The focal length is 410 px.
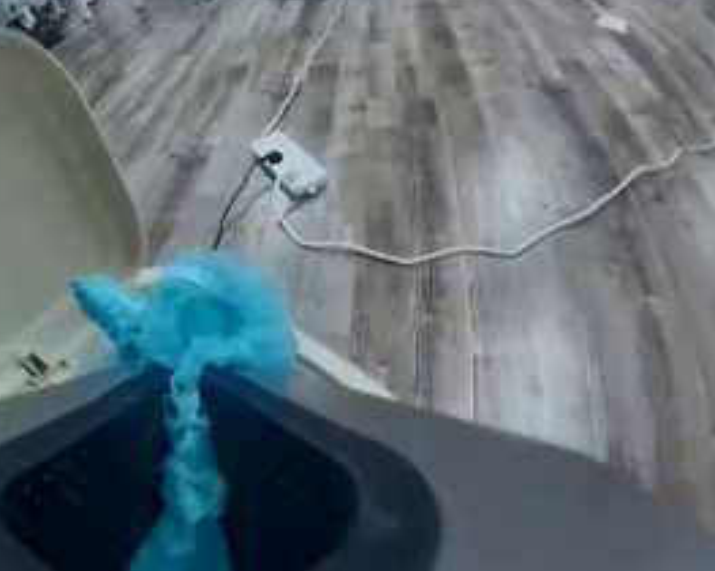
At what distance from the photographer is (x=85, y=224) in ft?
0.78

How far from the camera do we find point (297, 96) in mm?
1151

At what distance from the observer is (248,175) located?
95.3cm

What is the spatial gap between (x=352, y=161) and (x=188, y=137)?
19.16 inches

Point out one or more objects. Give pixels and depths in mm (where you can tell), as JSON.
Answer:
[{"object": "blue trash", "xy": [180, 368]}, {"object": "power strip", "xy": [292, 164], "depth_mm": 925}]

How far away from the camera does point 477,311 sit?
29.92 inches

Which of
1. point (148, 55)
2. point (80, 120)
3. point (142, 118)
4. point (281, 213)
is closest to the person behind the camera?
point (80, 120)

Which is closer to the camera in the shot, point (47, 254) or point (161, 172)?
point (47, 254)

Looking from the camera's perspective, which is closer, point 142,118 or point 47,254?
point 47,254

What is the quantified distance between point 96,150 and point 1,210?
0.07 meters

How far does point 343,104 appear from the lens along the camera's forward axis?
1112mm

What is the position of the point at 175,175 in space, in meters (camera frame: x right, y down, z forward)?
(-0.459, -0.275, 0.956)

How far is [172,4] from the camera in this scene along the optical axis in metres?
1.81

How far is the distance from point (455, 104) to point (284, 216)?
0.59 m

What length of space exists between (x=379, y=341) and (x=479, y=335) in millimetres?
165

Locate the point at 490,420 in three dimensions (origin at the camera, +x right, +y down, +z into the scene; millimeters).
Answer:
(201, 199, 657)

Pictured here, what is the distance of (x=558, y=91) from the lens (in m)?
1.12

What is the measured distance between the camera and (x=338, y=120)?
1.07m
